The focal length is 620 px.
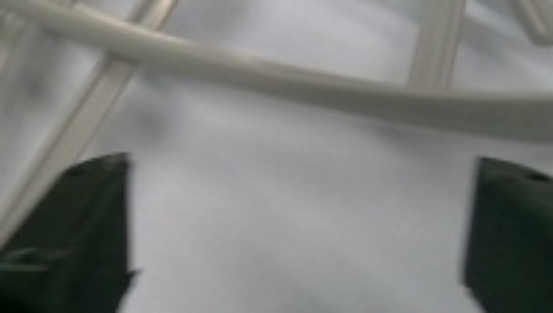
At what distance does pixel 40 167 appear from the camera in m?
0.169

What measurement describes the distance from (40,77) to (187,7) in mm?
55

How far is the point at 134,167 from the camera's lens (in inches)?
7.07

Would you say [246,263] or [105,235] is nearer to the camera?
[105,235]

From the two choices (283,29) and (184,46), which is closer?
(184,46)

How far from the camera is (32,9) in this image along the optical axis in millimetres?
168

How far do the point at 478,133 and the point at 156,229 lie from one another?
9.2 centimetres

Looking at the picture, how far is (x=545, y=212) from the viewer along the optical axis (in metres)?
0.082

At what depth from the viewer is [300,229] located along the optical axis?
0.167 m

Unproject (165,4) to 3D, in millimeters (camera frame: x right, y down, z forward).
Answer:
(-35, -47, 188)

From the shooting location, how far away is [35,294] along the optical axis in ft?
0.213

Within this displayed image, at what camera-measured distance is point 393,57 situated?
191mm

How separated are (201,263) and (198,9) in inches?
3.55

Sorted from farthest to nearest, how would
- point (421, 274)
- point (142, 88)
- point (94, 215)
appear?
point (142, 88) > point (421, 274) > point (94, 215)

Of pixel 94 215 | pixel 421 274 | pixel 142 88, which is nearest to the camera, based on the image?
pixel 94 215

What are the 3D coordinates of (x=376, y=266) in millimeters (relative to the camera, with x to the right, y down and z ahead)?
(26, 28, 160)

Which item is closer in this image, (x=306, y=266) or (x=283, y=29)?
(x=306, y=266)

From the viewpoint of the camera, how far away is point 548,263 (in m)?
0.080

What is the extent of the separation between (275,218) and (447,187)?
47 millimetres

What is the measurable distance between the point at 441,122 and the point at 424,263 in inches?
1.46

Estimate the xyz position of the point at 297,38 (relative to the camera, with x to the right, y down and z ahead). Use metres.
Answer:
(0.007, -0.038, 0.198)

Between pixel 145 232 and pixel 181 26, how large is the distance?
74 millimetres

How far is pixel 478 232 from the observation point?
9.8 centimetres
